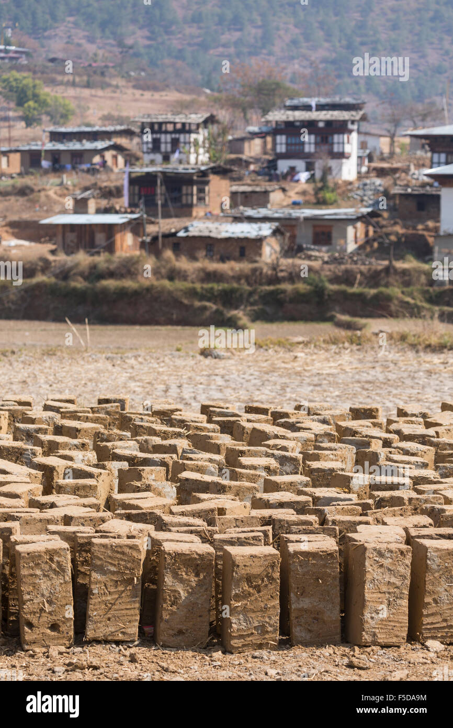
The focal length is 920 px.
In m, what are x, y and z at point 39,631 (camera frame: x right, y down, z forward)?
(-1.17, 1.68, 5.77)

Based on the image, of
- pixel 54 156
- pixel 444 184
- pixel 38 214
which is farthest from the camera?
pixel 54 156

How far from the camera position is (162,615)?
582 centimetres

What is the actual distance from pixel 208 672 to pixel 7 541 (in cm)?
180

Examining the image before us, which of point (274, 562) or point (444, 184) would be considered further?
point (444, 184)

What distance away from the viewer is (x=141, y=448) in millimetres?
9953

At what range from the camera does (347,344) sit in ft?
77.1

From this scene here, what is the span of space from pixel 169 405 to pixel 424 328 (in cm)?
1516

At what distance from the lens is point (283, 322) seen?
154 feet

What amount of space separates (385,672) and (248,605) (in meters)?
0.93

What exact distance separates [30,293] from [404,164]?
4084 centimetres

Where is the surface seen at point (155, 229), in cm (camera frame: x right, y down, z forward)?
(-435, -824, 5634)

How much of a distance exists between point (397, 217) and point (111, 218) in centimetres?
1859

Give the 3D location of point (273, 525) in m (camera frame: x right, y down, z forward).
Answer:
(0.34, 1.17, 6.66)

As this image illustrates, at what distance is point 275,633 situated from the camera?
5852 mm

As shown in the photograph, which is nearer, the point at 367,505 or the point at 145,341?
the point at 367,505

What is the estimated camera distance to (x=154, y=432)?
1060cm

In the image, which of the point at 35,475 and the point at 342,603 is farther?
the point at 35,475

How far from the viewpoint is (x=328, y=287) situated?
156ft

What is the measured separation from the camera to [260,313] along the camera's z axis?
47438 mm

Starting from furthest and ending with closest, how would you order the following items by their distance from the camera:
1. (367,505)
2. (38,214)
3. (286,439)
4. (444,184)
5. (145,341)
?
(38,214) > (444,184) > (145,341) > (286,439) > (367,505)

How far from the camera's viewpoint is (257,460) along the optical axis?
8.98 metres

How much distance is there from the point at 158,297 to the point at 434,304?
14382 millimetres
